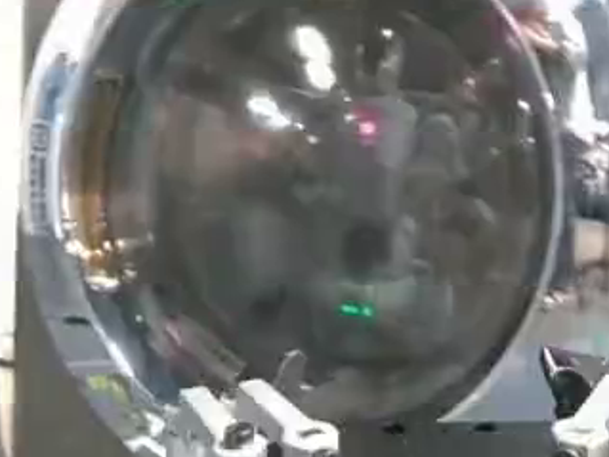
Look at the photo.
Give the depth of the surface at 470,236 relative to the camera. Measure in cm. about 51.6 centimeters
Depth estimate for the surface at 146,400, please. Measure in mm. about 589 millimeters
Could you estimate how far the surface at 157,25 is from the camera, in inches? about 22.6 inches
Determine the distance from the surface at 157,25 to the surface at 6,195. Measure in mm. about 1466 millimeters
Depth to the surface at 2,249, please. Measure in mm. about 1877 millimeters
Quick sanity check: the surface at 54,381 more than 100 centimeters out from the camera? no
